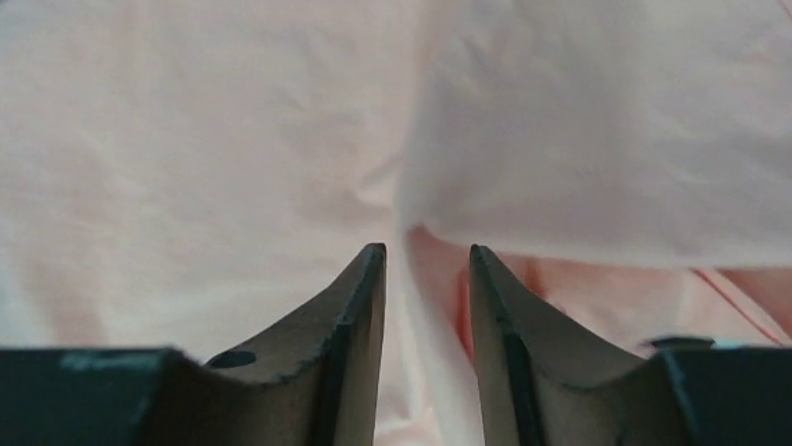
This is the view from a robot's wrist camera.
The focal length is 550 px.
fingertip plane to the pink cloth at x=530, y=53 - 99 millimetres
side shift to align with the pink cloth - right by 41 millimetres
